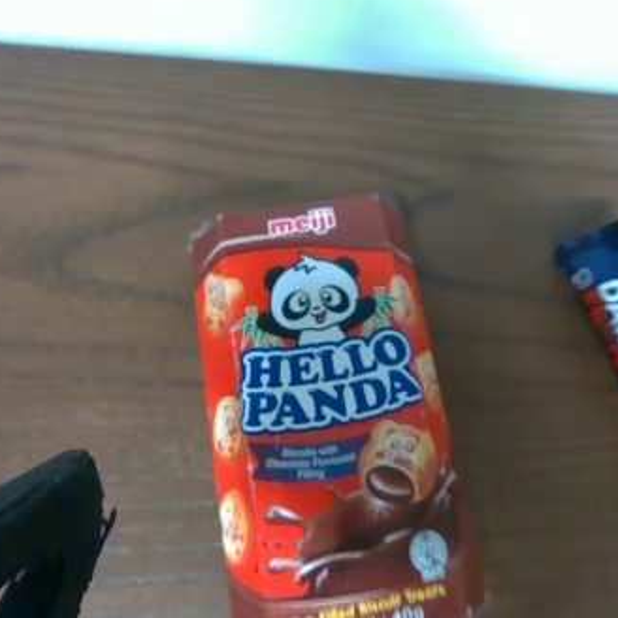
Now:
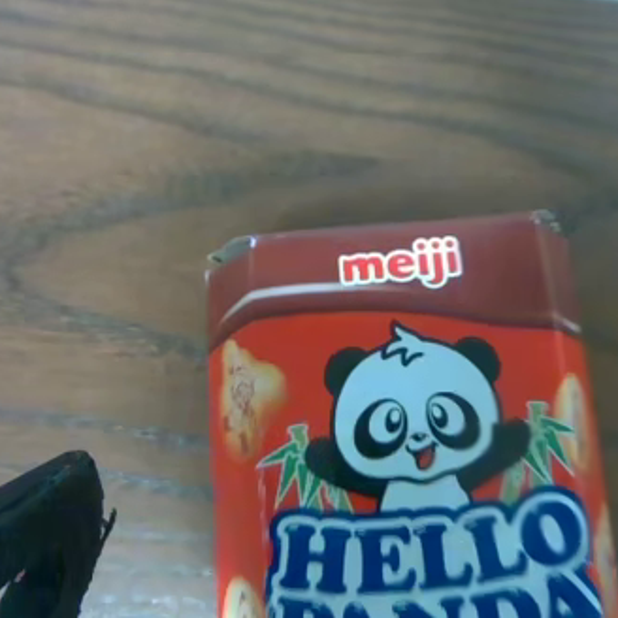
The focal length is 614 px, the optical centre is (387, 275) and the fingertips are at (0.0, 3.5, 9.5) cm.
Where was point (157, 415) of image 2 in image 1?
[160, 339]
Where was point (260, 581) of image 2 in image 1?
[235, 387]
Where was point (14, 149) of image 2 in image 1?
[53, 187]
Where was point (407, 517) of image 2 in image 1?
[313, 347]
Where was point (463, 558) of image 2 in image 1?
[344, 365]
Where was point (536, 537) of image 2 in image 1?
[381, 352]
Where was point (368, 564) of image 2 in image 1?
[293, 371]
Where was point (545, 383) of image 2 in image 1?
[384, 277]
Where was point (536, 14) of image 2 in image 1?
[387, 89]
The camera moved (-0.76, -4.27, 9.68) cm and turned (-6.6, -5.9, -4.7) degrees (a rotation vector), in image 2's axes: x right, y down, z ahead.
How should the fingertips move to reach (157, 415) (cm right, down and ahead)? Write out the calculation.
In image 1: (160, 339)
Lens distortion: small
Without the rotation = (160, 339) rotated by (6.6, 5.9, 4.7) degrees = (229, 252)
Shift in y = 252 − 415 = -163 px
Pixels from centre = 252 − 275 = -23 px
Depth = (focal length × move down − pixels from centre × move ahead) ÷ shift = (614 × (-4.27) − (-23) × 9.68) ÷ (-163) = (-2621.78 − (-222.64)) ÷ (-163) = -2399.14 ÷ (-163) = 14.7 cm
Right of the camera = (x − centre x) × depth ÷ focal length = (157 − 387) × 14.7 ÷ 614 = -5.5 cm
Down from the camera = (y − centre y) × depth ÷ focal length = (415 − 275) × 14.7 ÷ 614 = 3.4 cm
From the fingertips = (right, down, depth) − fingertips = (-5.5, 3.4, 14.7) − (0.0, 3.5, 9.5) = (-5.5, -0.1, 5.2) cm
Between the fingers? no
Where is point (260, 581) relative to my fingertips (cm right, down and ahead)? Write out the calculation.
In image 1: (235, 387)
Lens distortion: small
Without the rotation = (235, 387) rotated by (6.6, 5.9, 4.7) degrees = (297, 304)
Shift in y = 304 − 581 = -277 px
Pixels from centre = 304 − 275 = 29 px
Depth = (focal length × move down − pixels from centre × move ahead) ÷ shift = (614 × (-4.27) − 29 × 9.68) ÷ (-277) = (-2621.78 − 280.72) ÷ (-277) = -2902.5 ÷ (-277) = 10.5 cm
Right of the camera = (x − centre x) × depth ÷ focal length = (260 − 387) × 10.5 ÷ 614 = -2.2 cm
Down from the camera = (y − centre y) × depth ÷ focal length = (581 − 275) × 10.5 ÷ 614 = 5.2 cm
From the fingertips = (right, down, depth) − fingertips = (-2.2, 5.2, 10.5) − (0.0, 3.5, 9.5) = (-2.2, 1.7, 1.0) cm
Between the fingers? no
